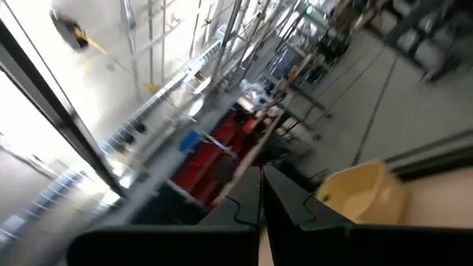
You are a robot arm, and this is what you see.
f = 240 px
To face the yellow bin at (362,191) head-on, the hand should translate 22.2 centimeters right and 20.3 centimeters down.
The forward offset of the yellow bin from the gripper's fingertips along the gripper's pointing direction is 28.6 centimeters.
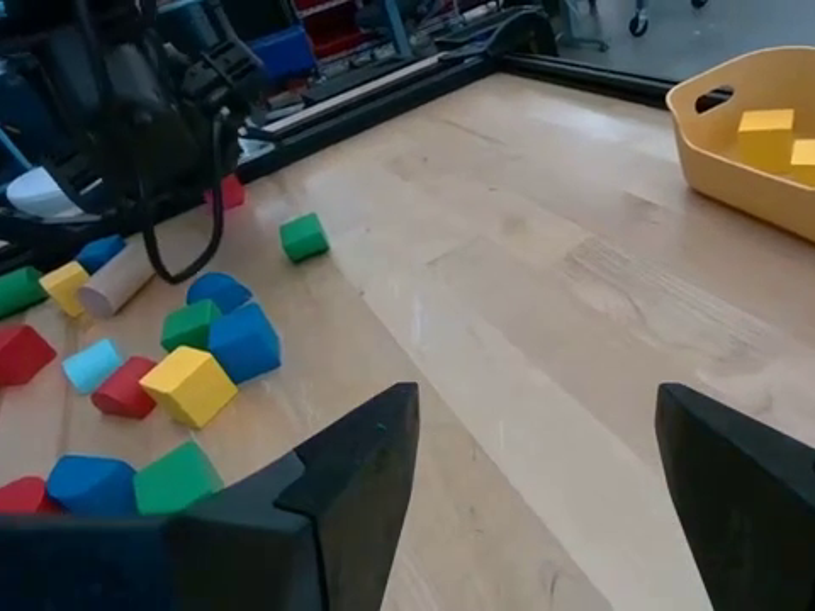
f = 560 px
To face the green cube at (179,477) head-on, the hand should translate 14.5 centimeters left and 10.0 centimeters down.
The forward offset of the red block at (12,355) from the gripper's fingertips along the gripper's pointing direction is 23.9 centimeters.
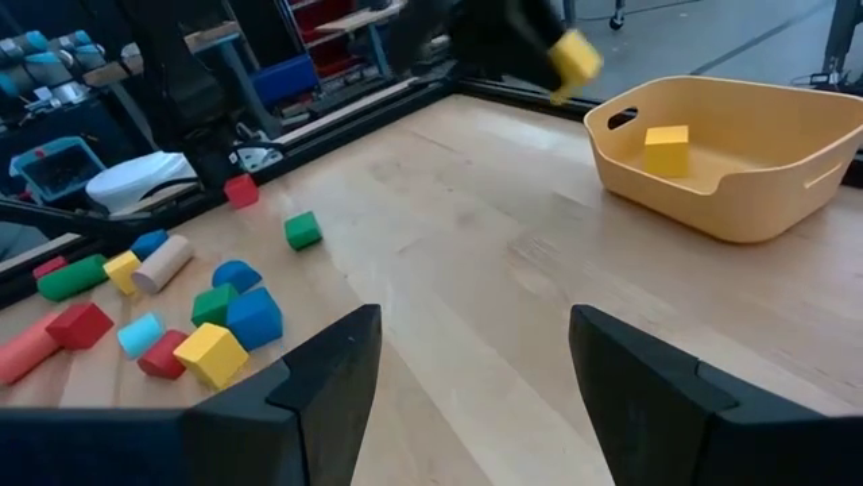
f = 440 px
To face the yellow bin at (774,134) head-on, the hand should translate 22.4 centimeters right and 2.1 centimeters up.
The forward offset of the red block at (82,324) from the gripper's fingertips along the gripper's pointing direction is 23.8 centimeters.
